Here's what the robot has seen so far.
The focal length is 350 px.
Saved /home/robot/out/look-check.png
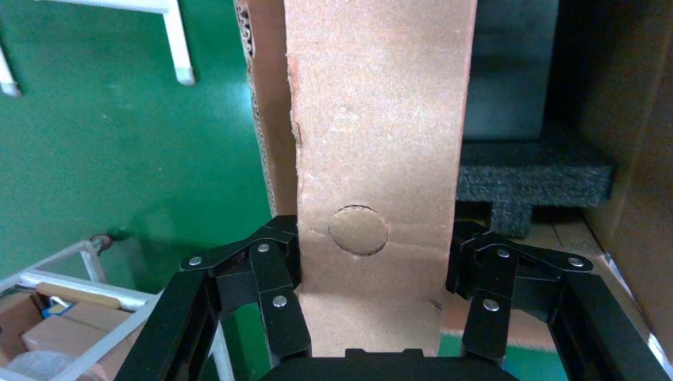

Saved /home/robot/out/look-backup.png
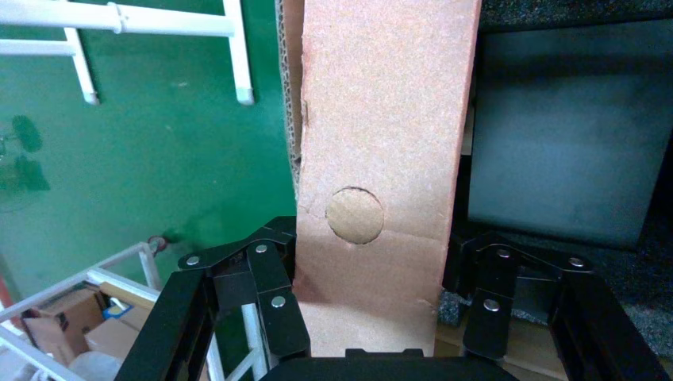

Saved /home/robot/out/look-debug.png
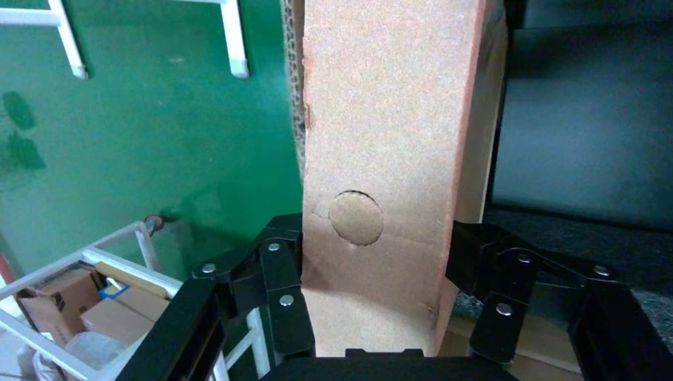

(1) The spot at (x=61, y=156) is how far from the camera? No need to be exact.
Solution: Approximately 2.1m.
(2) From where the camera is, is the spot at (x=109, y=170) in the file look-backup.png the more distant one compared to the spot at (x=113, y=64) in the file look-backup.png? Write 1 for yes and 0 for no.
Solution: 1
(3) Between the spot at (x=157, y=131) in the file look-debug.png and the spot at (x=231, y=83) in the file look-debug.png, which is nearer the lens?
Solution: Looks like the spot at (x=231, y=83) in the file look-debug.png.
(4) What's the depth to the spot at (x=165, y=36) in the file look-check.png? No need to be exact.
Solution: It's roughly 1.2m from the lens.
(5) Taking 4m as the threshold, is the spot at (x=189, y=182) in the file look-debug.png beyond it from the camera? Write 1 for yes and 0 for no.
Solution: 0
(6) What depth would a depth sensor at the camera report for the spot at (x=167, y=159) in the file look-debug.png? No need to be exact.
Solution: I'd say 1.6m.
